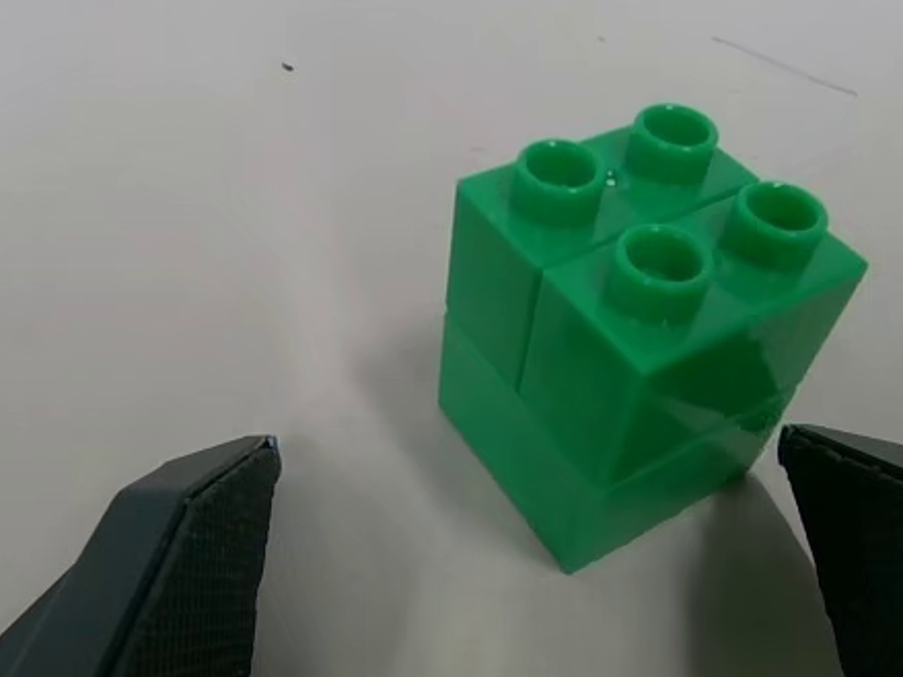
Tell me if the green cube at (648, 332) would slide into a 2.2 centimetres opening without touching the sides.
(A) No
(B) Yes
A
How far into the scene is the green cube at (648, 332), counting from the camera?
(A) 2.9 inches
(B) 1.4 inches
A
